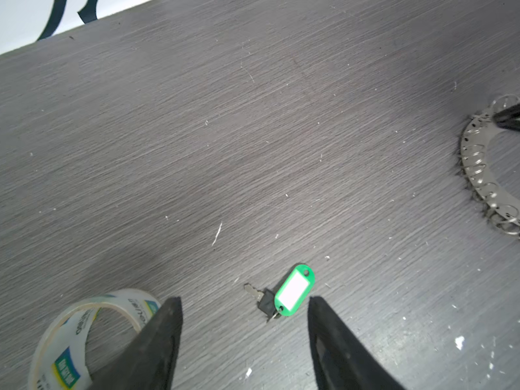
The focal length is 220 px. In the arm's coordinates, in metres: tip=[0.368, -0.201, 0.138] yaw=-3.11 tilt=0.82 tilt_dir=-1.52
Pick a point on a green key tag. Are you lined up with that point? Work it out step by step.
Green key tag: pixel (292, 294)
Where the gripper would land if lowered vertically: (242, 290)
Gap right in the image ≈ 0.047 m
Gap up in the image ≈ -0.003 m
Image right, in the arm's axes = (cos(yaw), sin(yaw)) = (cos(-3.11), sin(-3.11)) = (-1.000, -0.032)
Image up, in the arm's axes = (-sin(yaw), cos(yaw)) = (0.032, -1.000)
Move = gap right * image right + gap up * image up = 0.047 * (-1.000, -0.032) + (-0.003) * (0.032, -1.000) = (-0.047, 0.001) m
New position = tip + move = (0.368, -0.201) + (-0.047, 0.001) = (0.321, -0.200) m
Length of the move = sqrt((-0.047)^2 + 0.001^2) = 0.047 m
Lined up (within 0.02 m)? 0.047 >= 0.02, so no
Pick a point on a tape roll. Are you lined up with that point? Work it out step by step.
Tape roll: pixel (58, 371)
Where the gripper would land if lowered vertically: (242, 290)
Gap right in the image ≈ -0.142 m
Gap up in the image ≈ -0.051 m
Image right, in the arm's axes = (cos(yaw), sin(yaw)) = (cos(-3.11), sin(-3.11)) = (-1.000, -0.032)
Image up, in the arm's axes = (-sin(yaw), cos(yaw)) = (0.032, -1.000)
Move = gap right * image right + gap up * image up = -0.142 * (-1.000, -0.032) + (-0.051) * (0.032, -1.000) = (0.140, 0.056) m
New position = tip + move = (0.368, -0.201) + (0.140, 0.056) = (0.508, -0.145) m
Length of the move = sqrt(0.140^2 + 0.056^2) = 0.151 m
Lined up (within 0.02 m)? 0.151 >= 0.02, so no
